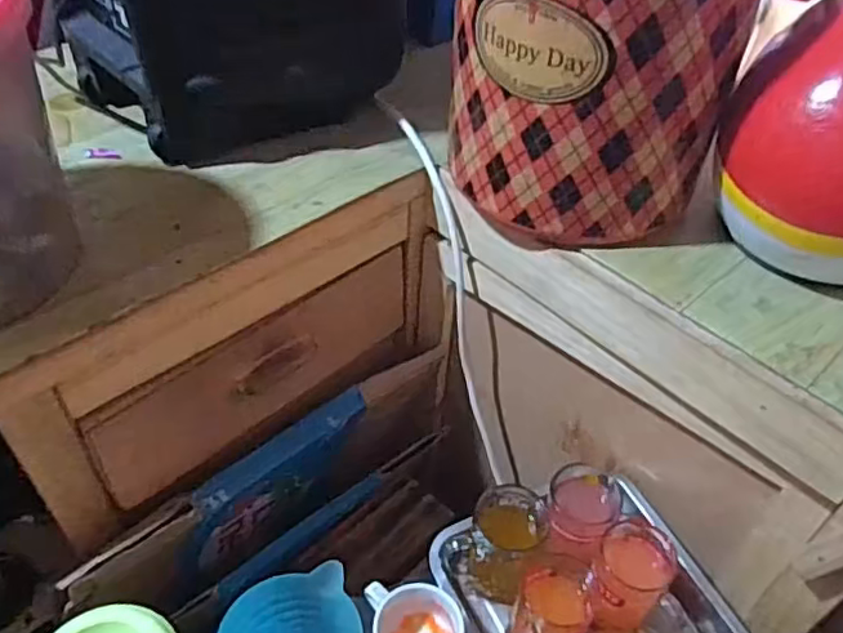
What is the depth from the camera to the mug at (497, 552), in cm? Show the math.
Opposite edges: (524, 488), (480, 596)
Physical size across the view: about 12.1 cm
Size in the image = sqrt((524 - 480)^2 + (596 - 488)^2) = 117 px
Focal length: about 720 px
Distance from the camera = focal length * physical size / size in the image = 720 * 12.1 / 117 = 74.5 cm
